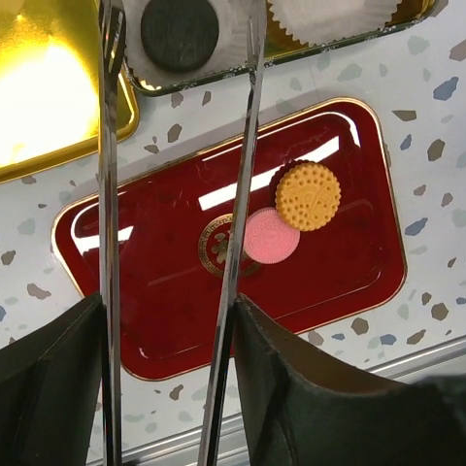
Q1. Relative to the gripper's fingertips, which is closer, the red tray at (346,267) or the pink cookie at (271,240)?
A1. pink cookie

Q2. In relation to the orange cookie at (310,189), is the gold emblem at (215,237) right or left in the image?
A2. left

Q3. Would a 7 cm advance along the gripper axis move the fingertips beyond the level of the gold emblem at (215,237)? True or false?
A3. false

